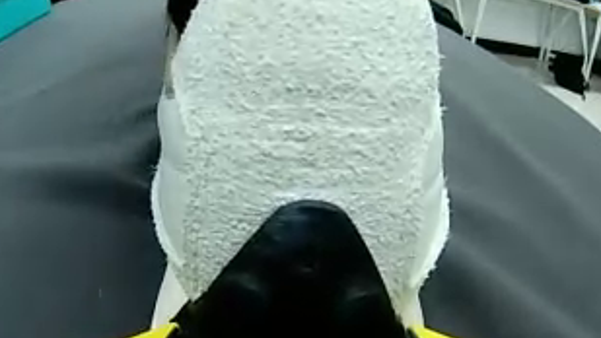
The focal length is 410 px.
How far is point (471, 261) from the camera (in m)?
0.165
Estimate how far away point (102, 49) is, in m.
0.399
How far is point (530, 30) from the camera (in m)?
3.295
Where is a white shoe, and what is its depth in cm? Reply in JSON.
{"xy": [302, 78], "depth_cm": 8.2}
